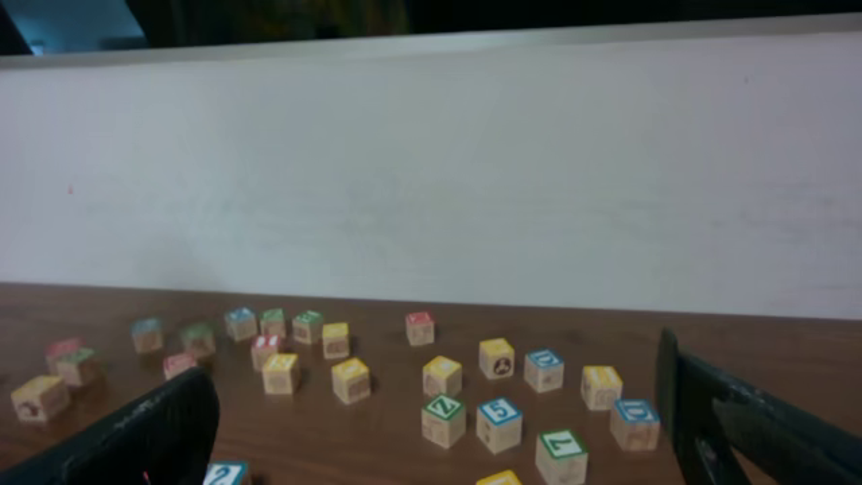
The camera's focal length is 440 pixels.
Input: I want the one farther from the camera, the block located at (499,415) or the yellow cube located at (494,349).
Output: the yellow cube
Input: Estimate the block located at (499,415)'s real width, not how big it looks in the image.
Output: 1.5 inches
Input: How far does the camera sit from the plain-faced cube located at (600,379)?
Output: 16.9 inches
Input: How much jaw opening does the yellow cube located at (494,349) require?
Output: 1.5 inches
